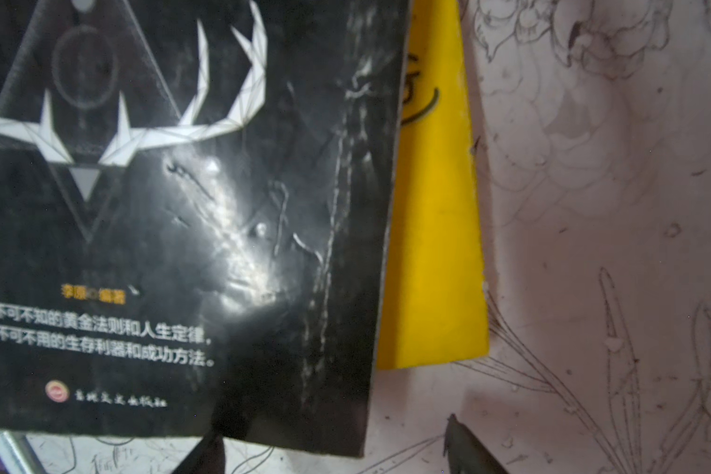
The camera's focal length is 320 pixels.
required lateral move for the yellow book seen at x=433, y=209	right
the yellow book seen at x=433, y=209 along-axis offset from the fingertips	0.019 m
